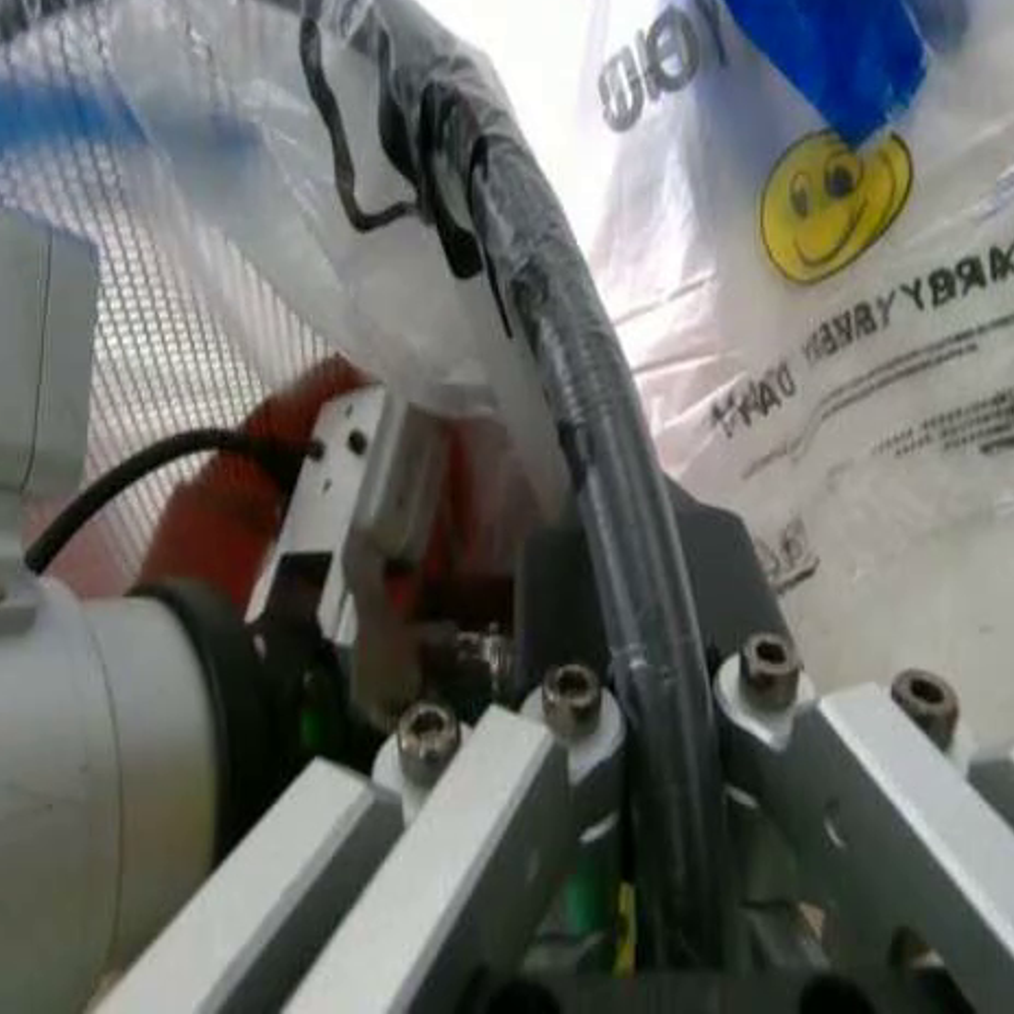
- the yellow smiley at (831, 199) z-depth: 394 millimetres
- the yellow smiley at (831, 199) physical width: 91 millimetres
